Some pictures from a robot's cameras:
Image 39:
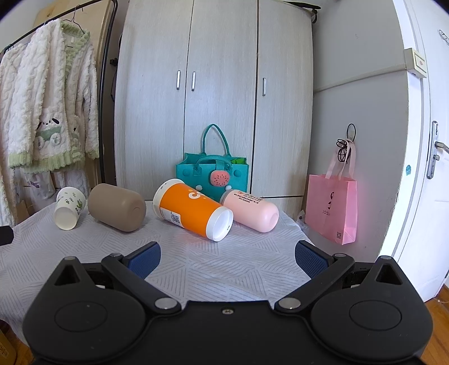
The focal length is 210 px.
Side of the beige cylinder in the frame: left.
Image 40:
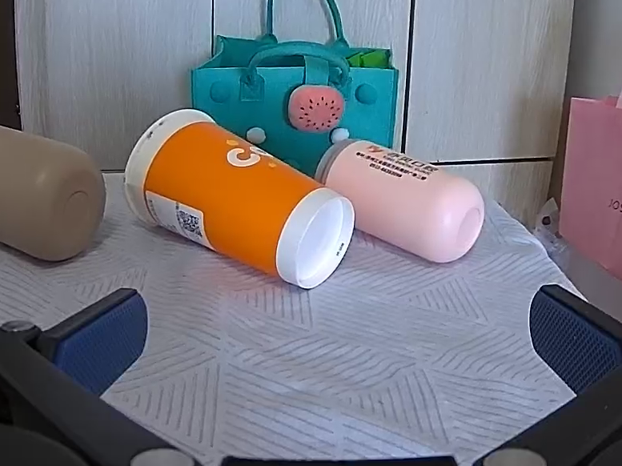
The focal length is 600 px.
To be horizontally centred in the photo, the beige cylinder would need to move right.
